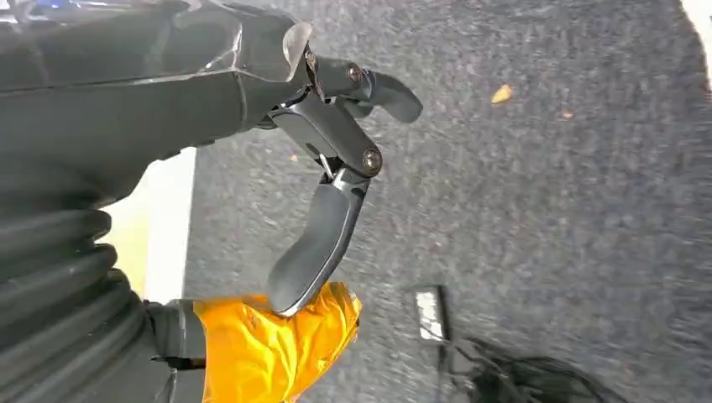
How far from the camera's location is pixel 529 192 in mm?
601

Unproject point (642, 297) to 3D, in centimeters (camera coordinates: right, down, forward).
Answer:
(39.7, 13.3, 50.2)

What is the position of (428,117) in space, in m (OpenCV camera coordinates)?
(0.134, -0.172, 0.725)

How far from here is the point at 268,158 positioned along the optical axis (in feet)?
3.394

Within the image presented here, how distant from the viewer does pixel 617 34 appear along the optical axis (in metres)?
0.533

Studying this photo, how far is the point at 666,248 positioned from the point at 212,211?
3.869 ft

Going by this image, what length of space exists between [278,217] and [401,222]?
405 millimetres

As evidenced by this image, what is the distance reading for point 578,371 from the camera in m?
0.546

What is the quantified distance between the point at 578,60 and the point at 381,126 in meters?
0.382

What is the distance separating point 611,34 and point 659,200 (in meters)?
0.257

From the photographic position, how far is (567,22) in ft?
1.889

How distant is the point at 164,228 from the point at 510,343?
1.210 m

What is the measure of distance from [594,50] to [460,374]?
1.928 feet

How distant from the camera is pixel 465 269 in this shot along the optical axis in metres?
0.664

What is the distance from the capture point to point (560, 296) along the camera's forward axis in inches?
22.30

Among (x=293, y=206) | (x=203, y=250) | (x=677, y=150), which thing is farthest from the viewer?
(x=203, y=250)

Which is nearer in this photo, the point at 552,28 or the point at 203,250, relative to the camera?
the point at 552,28

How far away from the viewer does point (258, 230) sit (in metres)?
1.060

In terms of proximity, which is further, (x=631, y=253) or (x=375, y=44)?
(x=375, y=44)

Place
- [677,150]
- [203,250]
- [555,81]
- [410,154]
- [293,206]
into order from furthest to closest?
1. [203,250]
2. [293,206]
3. [410,154]
4. [555,81]
5. [677,150]

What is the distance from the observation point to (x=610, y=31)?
21.23 inches

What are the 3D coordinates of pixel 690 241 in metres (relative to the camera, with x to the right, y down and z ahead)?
(0.438, 0.051, 0.474)

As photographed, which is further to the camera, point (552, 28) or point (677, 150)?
point (552, 28)
